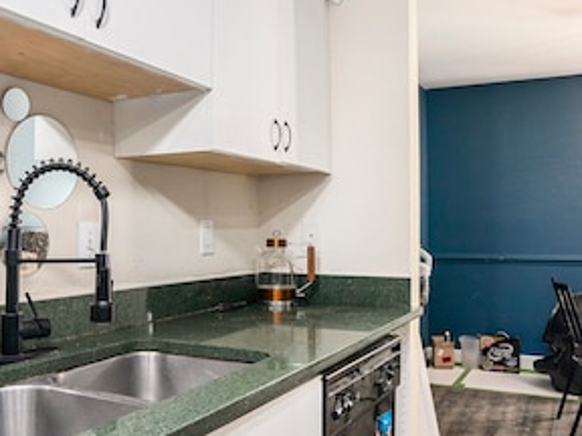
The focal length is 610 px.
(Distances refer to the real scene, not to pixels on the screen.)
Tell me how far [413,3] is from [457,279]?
3584mm

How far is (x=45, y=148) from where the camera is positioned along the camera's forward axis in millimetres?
1554

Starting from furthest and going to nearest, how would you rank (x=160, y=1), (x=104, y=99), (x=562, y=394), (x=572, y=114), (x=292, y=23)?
(x=572, y=114) > (x=562, y=394) > (x=292, y=23) > (x=104, y=99) > (x=160, y=1)

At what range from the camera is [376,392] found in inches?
71.5

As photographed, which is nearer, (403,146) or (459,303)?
(403,146)

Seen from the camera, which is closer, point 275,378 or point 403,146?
point 275,378

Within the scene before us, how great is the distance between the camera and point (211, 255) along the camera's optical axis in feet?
7.31

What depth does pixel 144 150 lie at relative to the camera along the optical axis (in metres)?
1.75

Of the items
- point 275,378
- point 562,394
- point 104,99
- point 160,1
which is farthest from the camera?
point 562,394

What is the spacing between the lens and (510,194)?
210 inches

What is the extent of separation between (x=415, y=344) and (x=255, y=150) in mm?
1069

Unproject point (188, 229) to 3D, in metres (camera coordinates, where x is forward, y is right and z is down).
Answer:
(2.11, -0.36, 0.04)

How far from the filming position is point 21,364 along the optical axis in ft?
4.22

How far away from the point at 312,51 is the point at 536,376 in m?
3.62

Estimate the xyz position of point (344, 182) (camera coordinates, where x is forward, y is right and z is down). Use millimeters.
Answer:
(2375, 203, -135)

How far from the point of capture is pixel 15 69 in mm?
1407

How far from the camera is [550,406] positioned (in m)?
4.03

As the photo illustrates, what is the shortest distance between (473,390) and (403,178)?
2678mm

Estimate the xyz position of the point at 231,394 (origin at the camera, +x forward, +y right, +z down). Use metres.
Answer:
(1.09, -0.11, 0.32)

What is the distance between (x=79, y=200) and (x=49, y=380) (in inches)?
20.4

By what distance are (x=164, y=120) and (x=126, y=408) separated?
0.83 m

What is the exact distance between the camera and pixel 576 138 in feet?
16.9

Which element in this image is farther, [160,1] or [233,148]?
[233,148]
